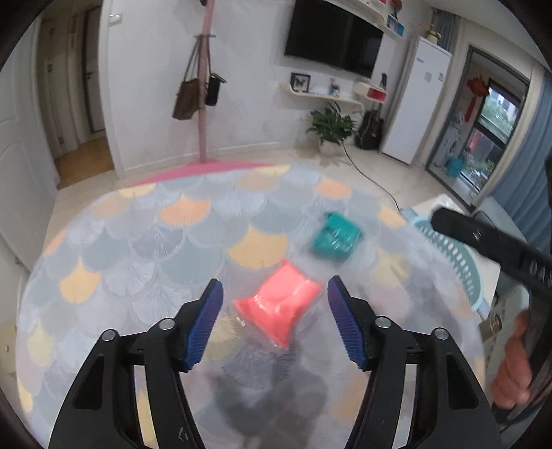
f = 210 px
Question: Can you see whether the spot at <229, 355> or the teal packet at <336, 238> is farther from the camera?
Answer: teal packet at <336, 238>

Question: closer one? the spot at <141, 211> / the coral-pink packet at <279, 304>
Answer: coral-pink packet at <279, 304>

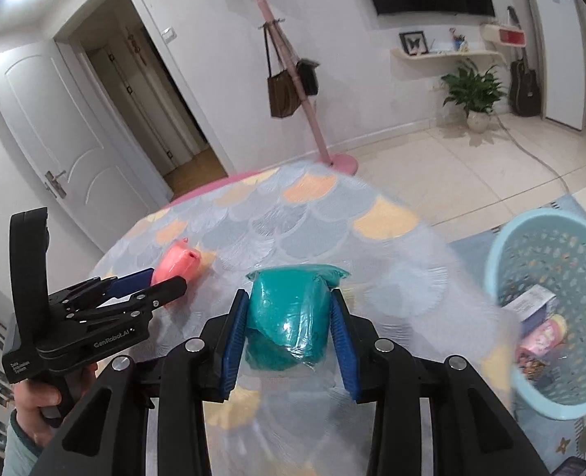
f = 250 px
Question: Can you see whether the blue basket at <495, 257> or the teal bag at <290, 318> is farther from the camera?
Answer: blue basket

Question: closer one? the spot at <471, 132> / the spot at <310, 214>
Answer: spot at <310, 214>

